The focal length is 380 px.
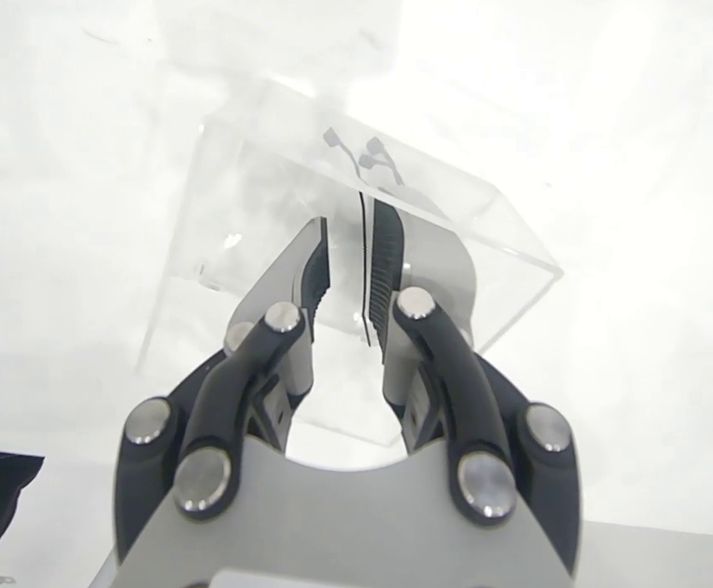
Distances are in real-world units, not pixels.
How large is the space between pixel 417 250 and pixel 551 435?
4.3 centimetres

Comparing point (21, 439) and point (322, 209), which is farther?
point (21, 439)

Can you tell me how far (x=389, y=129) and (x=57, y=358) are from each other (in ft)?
0.645

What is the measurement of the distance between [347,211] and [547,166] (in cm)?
7.1

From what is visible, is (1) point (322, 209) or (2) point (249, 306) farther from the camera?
(1) point (322, 209)

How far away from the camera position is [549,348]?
0.602 ft

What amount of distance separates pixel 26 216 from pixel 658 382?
290 millimetres

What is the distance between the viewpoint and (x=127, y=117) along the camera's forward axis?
0.359ft

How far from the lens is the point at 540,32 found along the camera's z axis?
9.3 centimetres

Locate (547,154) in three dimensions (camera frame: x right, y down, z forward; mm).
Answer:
(64, -47, 118)

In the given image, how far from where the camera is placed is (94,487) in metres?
1.682

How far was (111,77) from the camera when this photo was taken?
0.331ft

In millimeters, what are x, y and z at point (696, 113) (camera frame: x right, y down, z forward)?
(106, -57, 109)

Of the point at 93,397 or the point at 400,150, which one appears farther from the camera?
the point at 93,397

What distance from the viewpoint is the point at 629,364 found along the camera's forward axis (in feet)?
0.624

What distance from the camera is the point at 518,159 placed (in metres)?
0.119

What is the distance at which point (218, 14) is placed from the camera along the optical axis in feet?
0.293
